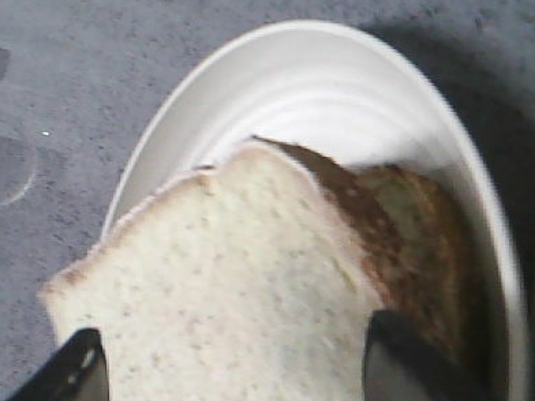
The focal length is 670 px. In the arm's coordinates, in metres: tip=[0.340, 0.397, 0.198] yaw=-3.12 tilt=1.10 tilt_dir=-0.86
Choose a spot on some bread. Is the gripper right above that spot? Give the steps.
Bread: at (234, 291)
Spot straight below the gripper: (487, 394)
Error right in the image ≈ -0.030 m
Error up in the image ≈ 0.024 m
Image right, in the arm's axes = (cos(yaw), sin(yaw)) = (cos(-3.12), sin(-3.12)) = (-1.000, -0.022)
Image up, in the arm's axes = (-sin(yaw), cos(yaw)) = (0.022, -1.000)
Move = error right × image right + error up × image up = -0.030 × (-1.000, -0.022) + 0.024 × (0.022, -1.000) = (0.031, -0.023) m
Target = tip + move = (0.340, 0.397) + (0.031, -0.023) = (0.371, 0.374) m
Length of the move = √(0.031² + (-0.023)²) = 0.039 m
Lined up (within 0.02 m)? 0.039 ≥ 0.02, so no
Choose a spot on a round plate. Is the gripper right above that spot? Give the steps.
Round plate: at (321, 86)
Spot straight below the gripper: (487, 394)
Error right in the image ≈ -0.031 m
Error up in the image ≈ 0.094 m
Image right, in the arm's axes = (cos(yaw), sin(yaw)) = (cos(-3.12), sin(-3.12)) = (-1.000, -0.022)
Image up, in the arm's axes = (-sin(yaw), cos(yaw)) = (0.022, -1.000)
Move = error right × image right + error up × image up = -0.031 × (-1.000, -0.022) + 0.094 × (0.022, -1.000) = (0.033, -0.093) m
Target = tip + move = (0.340, 0.397) + (0.033, -0.093) = (0.373, 0.304) m
Length of the move = √(0.033² + (-0.093)²) = 0.099 m
Lined up (within 0.02 m)? 0.099 ≥ 0.02, so no
